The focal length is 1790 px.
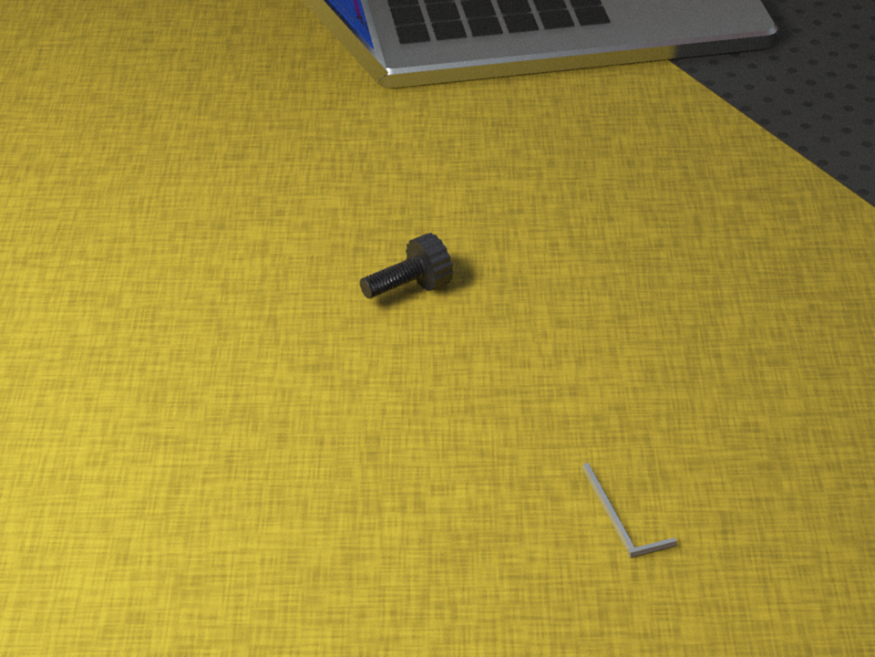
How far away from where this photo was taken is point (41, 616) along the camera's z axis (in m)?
0.65

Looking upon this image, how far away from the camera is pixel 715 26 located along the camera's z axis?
93.0 centimetres

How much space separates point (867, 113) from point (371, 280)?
28.2 centimetres

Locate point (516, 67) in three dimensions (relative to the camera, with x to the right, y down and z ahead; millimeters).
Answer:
(40, -133, 914)

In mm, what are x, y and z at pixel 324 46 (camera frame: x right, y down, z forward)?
(-59, -149, 946)

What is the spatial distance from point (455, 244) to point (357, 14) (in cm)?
16.5

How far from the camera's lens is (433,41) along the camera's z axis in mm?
923

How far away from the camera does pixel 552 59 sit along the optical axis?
2.999 ft

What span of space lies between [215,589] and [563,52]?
378 millimetres

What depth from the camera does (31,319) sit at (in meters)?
0.78

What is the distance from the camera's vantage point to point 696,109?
0.90 meters

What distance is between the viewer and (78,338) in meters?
0.77

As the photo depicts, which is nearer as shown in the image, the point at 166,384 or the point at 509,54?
the point at 166,384

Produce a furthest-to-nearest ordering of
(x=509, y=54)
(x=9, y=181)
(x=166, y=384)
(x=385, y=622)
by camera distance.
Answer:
1. (x=509, y=54)
2. (x=9, y=181)
3. (x=166, y=384)
4. (x=385, y=622)

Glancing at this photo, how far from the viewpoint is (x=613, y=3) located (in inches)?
37.41

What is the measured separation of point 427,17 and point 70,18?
196 millimetres

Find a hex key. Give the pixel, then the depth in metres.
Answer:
(619, 524), 0.676 metres

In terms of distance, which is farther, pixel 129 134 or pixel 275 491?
pixel 129 134
